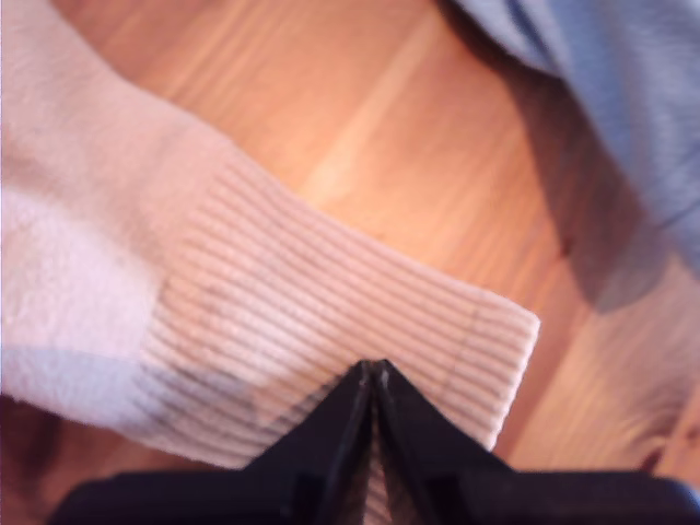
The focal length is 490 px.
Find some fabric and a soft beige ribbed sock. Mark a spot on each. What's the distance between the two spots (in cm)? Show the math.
Fabric: pixel (626, 55), depth ≈ 11.7 cm
Soft beige ribbed sock: pixel (186, 306), depth ≈ 11.9 cm
Gap across the image ≈ 12.0 cm
Depth gap = 11.9 - 11.7 = 0.2 cm
Total distance = √(gap across the image² + depth gap²) = √(12.0² + 0.2²) = 12.0 cm
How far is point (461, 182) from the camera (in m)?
0.144
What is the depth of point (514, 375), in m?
0.135
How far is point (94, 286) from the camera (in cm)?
10.9
